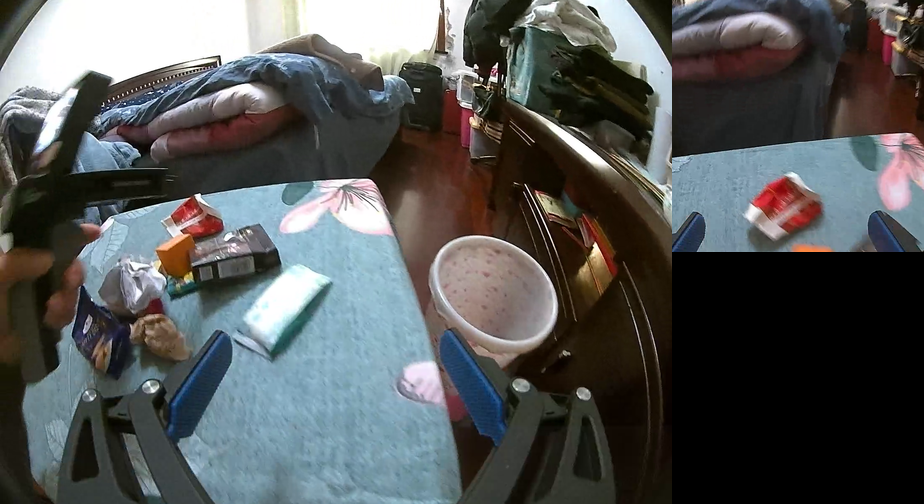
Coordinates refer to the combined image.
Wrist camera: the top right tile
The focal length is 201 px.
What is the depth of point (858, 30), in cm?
206.4
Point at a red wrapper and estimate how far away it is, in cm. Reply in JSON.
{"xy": [785, 210], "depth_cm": 19.9}
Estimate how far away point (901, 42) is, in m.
1.488
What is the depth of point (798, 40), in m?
0.394
